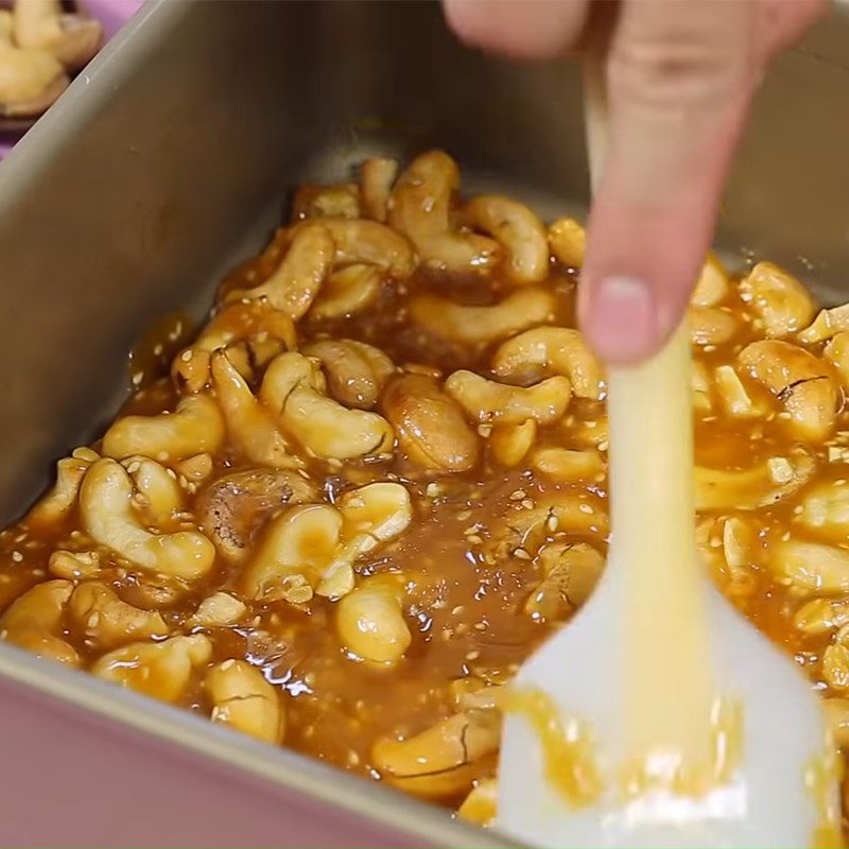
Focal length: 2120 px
Whats the length of the cashew nut @ (483,316)
Use a full sentence.
A ruler laid along the cashew nut @ (483,316) would read about 2.6cm.
